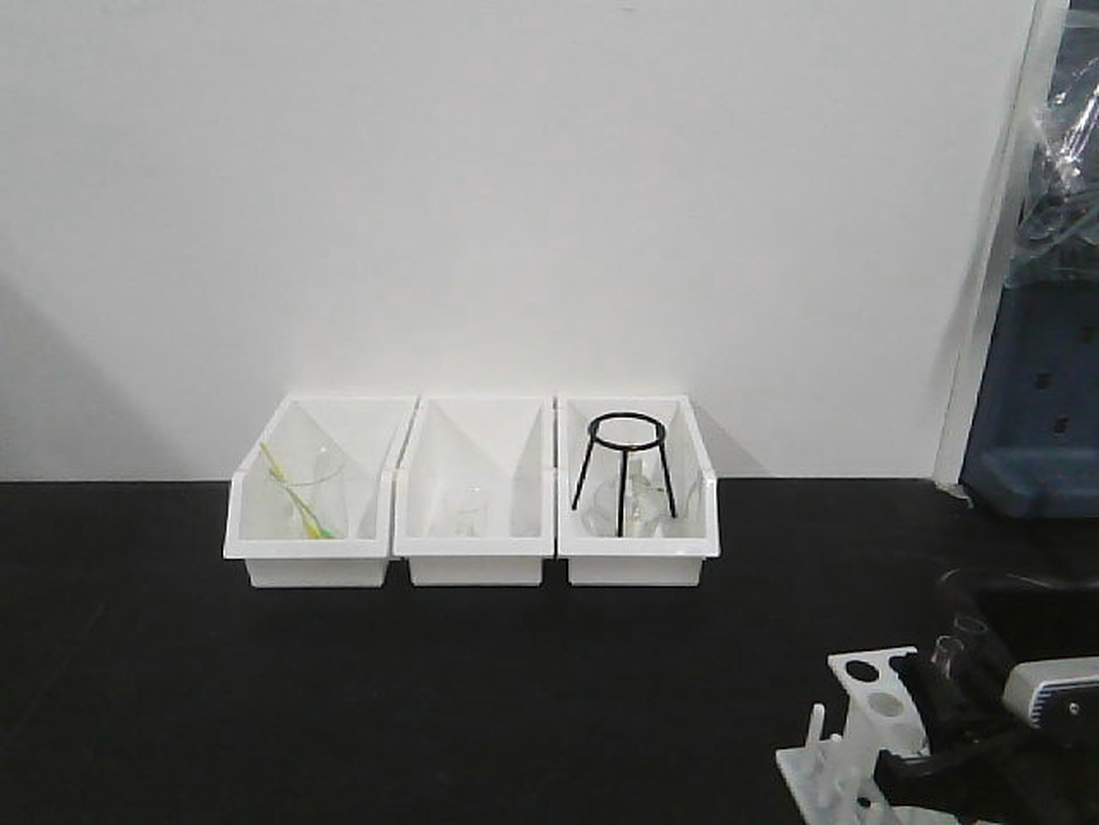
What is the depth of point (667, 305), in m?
0.941
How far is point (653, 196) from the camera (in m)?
0.897
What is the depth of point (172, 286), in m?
0.942
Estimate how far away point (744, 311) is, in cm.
94.5
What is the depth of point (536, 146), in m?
0.874
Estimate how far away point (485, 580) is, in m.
0.838
